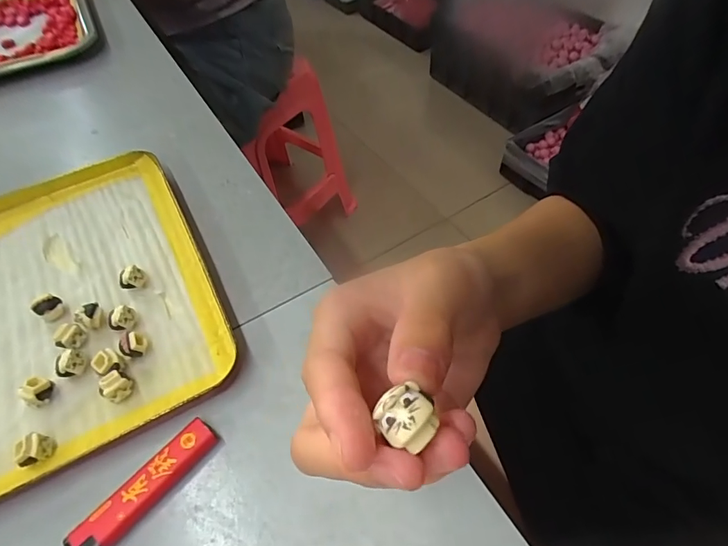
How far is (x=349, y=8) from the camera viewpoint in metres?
1.992

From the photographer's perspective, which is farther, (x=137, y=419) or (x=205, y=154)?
(x=205, y=154)

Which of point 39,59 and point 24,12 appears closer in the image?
point 39,59

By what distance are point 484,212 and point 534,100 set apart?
0.582 meters

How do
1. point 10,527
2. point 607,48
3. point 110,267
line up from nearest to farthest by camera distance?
1. point 10,527
2. point 110,267
3. point 607,48

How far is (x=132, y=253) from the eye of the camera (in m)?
0.323

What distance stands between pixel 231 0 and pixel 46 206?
24.04 inches

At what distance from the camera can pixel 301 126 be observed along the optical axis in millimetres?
1589

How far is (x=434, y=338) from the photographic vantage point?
0.137m

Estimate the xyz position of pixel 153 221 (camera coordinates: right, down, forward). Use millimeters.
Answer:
(-158, -39, 339)

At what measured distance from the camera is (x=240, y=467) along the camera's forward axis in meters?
0.243

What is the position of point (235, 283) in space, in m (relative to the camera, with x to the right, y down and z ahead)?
(-0.088, 0.007, 0.310)

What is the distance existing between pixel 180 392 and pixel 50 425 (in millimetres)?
72

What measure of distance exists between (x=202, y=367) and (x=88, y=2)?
20.80 inches

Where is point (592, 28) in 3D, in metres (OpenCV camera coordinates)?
(0.748, -0.800, 1.476)

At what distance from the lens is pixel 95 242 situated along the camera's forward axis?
0.329 m

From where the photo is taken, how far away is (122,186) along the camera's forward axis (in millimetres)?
365

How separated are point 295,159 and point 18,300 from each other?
4.100ft

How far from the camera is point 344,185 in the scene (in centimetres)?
131.3

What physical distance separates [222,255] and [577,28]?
1596 mm

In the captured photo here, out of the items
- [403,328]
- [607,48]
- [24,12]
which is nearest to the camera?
[403,328]

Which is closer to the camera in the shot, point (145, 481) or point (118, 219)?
point (145, 481)

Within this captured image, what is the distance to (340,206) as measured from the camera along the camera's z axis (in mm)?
1330
